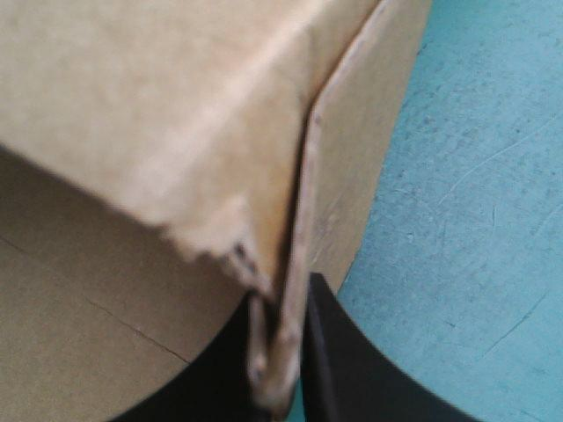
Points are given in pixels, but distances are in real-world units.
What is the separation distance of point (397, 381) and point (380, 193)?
0.190 metres

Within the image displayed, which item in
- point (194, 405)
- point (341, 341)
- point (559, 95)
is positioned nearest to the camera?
point (194, 405)

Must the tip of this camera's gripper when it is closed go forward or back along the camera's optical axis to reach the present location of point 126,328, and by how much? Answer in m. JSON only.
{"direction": "forward", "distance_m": 0.100}

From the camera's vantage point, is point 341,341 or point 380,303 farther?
point 380,303

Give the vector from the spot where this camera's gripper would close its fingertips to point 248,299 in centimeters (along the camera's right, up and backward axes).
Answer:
(-0.9, 0.7, 2.1)

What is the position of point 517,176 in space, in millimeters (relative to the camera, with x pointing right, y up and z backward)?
(136, 8, -251)

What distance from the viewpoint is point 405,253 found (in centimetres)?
24.1

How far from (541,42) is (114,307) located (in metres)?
0.302

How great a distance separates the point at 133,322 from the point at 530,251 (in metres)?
0.211

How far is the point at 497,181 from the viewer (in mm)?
251

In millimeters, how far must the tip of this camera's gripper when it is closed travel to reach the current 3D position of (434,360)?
134

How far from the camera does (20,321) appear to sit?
23.1 cm

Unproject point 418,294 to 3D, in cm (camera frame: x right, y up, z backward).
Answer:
(7.3, -5.5, -23.2)

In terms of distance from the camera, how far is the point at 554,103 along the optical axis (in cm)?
26.6

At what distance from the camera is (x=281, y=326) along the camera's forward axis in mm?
92

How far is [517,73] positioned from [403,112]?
0.076 metres

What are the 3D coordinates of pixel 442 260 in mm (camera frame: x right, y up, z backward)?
(88, -38, -237)

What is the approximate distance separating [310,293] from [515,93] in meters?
0.232

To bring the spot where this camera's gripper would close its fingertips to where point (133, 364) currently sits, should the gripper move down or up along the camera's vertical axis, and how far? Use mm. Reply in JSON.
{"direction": "down", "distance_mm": 55}

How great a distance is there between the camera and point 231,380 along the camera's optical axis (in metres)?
0.071

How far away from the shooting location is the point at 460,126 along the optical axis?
26.6cm

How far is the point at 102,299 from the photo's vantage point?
0.225m

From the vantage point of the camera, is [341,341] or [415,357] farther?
[415,357]

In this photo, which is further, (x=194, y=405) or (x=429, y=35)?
(x=429, y=35)

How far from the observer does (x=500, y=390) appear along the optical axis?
21.2 centimetres

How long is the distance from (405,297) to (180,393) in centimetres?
18.7

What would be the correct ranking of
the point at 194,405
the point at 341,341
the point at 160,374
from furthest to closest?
the point at 160,374
the point at 341,341
the point at 194,405
